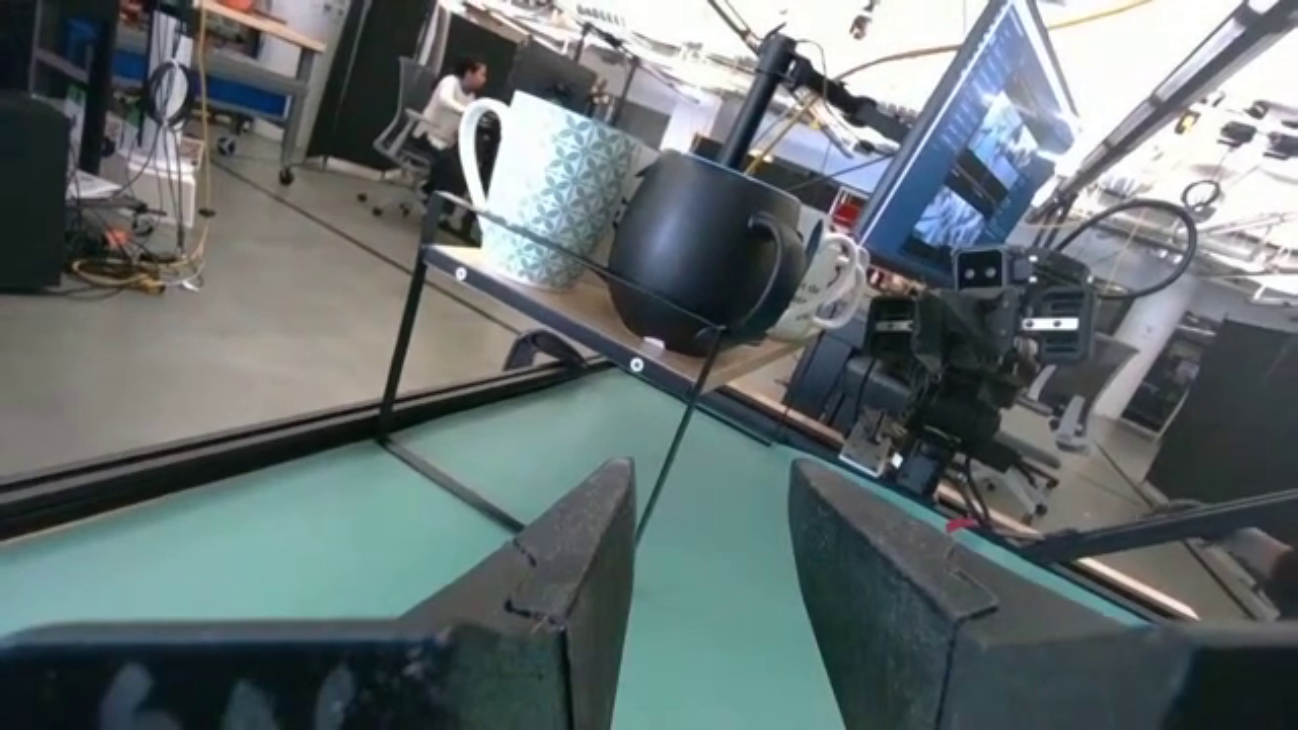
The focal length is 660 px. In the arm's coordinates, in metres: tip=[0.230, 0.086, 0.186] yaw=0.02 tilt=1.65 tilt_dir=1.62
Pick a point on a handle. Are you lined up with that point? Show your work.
Handle: pixel (763, 222)
Spot straight below the gripper: below the image
Offset right in the image ≈ 0.031 m
Offset up in the image ≈ 0.255 m
Image right, in the arm's axes = (cos(yaw), sin(yaw)) = (cos(0.02), sin(0.02)) = (1.000, 0.020)
Image up, in the arm's axes = (-sin(yaw), cos(yaw)) = (-0.020, 1.000)
Move = offset right × image right + offset up × image up = 0.031 × (1.000, 0.020) + 0.255 × (-0.020, 1.000) = (0.026, 0.256) m
New position = tip + move = (0.230, 0.086) + (0.026, 0.256) = (0.256, 0.342) m
Length of the move = √(0.026² + 0.256²) = 0.257 m
Lined up (within 0.02 m)? 0.257 ≥ 0.02, so no
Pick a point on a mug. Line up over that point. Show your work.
Mug: pixel (564, 159)
Spot straight below the gripper: below the image
Offset right in the image ≈ -0.082 m
Offset up in the image ≈ 0.292 m
Image right, in the arm's axes = (cos(yaw), sin(yaw)) = (cos(0.02), sin(0.02)) = (1.000, 0.020)
Image up, in the arm's axes = (-sin(yaw), cos(yaw)) = (-0.020, 1.000)
Move = offset right × image right + offset up × image up = -0.082 × (1.000, 0.020) + 0.292 × (-0.020, 1.000) = (-0.088, 0.290) m
New position = tip + move = (0.230, 0.086) + (-0.088, 0.290) = (0.142, 0.376) m
Length of the move = √((-0.088)² + 0.290²) = 0.303 m
Lined up already (within 0.02 m)? 0.303 ≥ 0.02, so no
